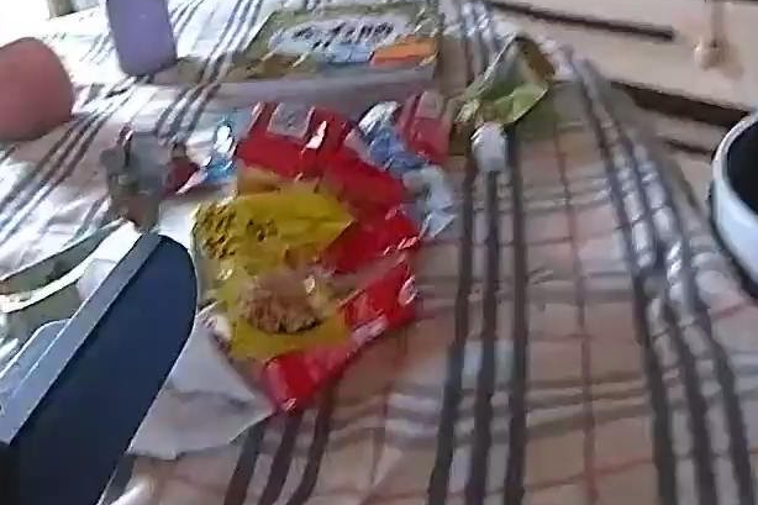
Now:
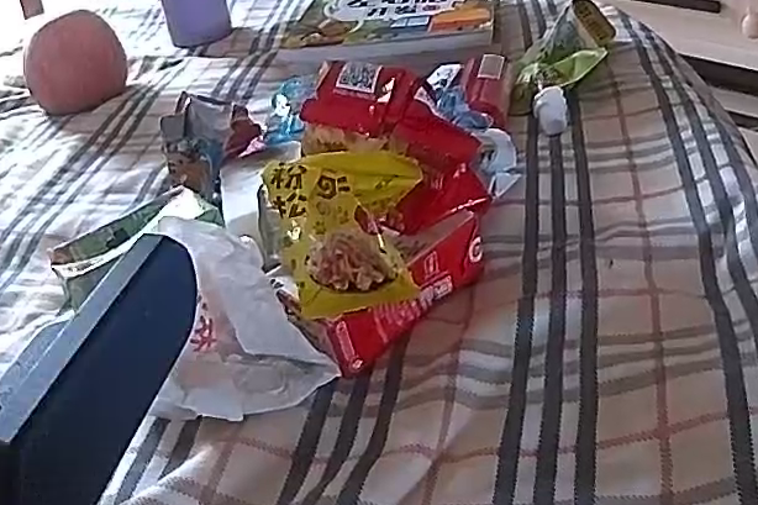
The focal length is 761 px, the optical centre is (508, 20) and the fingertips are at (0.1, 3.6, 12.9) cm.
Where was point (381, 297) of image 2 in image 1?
[312, 338]
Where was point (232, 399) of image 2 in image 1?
[166, 436]
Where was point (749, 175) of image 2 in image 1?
[684, 219]
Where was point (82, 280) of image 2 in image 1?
[22, 313]
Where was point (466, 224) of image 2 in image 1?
[398, 265]
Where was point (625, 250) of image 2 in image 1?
[557, 293]
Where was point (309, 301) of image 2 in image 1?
[241, 341]
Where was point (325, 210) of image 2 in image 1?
[255, 252]
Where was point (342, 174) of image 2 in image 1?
[271, 218]
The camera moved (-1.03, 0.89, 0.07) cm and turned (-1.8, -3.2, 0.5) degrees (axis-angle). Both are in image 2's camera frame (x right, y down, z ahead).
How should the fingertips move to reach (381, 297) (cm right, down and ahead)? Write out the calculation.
In image 1: (312, 338)
Lens distortion: too large to triangulate
Depth by eye: about 26.7 cm
Right of the camera: about -4.7 cm
Down from the camera: about 10.3 cm
From the fingertips = (right, down, depth) - fingertips = (-4.7, 10.3, 26.7) - (0.1, 3.6, 12.9) = (-4.8, 6.7, 13.8) cm
If I closed now, would that point be between the fingertips? no
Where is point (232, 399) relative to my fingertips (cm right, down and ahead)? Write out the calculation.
In image 1: (166, 436)
Lens distortion: too large to triangulate
Depth by eye: about 24.3 cm
Right of the camera: about -10.2 cm
Down from the camera: about 14.0 cm
From the fingertips = (right, down, depth) - fingertips = (-10.2, 14.0, 24.3) - (0.1, 3.6, 12.9) = (-10.3, 10.4, 11.4) cm
If I closed now, would that point be between the fingertips? no
